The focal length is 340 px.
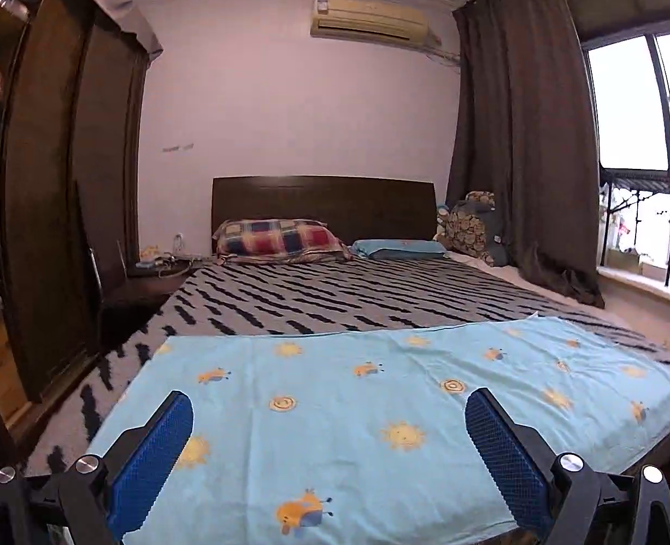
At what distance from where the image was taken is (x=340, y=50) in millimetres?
1993

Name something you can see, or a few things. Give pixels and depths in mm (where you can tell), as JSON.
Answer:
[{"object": "plush toy", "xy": [473, 226], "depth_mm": 1928}, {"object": "dark wardrobe", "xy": [47, 193]}, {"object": "bed", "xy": [331, 297], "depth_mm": 1123}, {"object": "bedside table", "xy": [151, 280], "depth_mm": 1557}]

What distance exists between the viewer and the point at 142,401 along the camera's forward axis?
44.3cm

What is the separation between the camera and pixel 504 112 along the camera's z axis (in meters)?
1.597

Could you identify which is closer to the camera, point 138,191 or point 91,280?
point 91,280

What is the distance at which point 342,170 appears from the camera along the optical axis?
2.163m

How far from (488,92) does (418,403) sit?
2010 mm

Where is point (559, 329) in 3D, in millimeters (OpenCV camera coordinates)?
(634, 149, 788)

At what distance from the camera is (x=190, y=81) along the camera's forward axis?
1.862m

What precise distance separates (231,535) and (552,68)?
6.616 feet

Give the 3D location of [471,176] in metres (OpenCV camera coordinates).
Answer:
(0.977, -0.702, 2.212)

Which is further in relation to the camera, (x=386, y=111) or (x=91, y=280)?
(x=386, y=111)

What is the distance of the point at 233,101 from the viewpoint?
195.0 cm

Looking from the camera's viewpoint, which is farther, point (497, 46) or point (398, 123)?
point (398, 123)

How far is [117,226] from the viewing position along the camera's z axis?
1679 mm

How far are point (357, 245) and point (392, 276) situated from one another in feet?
1.935

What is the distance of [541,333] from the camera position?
2.517 feet

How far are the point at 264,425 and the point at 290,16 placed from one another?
8.274 ft
